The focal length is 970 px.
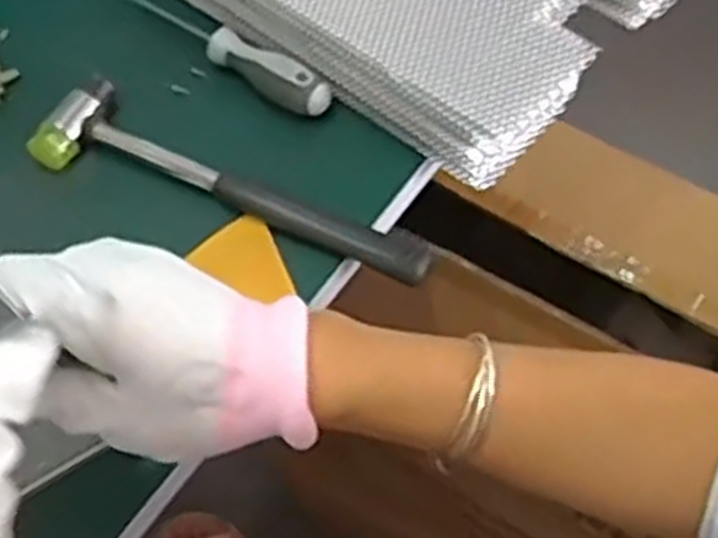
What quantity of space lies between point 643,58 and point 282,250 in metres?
1.539

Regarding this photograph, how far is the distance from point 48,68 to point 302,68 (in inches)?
6.64

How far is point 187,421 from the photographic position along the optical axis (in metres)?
0.339

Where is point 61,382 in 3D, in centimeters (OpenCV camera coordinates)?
(-10.6, 4.1, 34.6)

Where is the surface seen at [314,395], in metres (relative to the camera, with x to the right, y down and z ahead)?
(-0.016, 0.048, 0.358)

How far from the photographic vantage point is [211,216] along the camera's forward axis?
573 mm

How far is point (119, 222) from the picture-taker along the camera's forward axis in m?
0.579

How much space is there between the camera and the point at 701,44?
5.977 feet

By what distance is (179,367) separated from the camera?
0.335 m

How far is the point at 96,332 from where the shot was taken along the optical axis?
1.079 ft

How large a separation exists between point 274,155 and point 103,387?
11.12 inches

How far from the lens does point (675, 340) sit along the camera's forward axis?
0.704m

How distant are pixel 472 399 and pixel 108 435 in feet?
0.448

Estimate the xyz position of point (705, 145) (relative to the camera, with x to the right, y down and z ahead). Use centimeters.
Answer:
(73.4, -25.4, 204.5)

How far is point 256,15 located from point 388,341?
296mm

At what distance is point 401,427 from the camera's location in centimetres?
36.7

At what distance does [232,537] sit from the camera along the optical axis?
3.791 feet
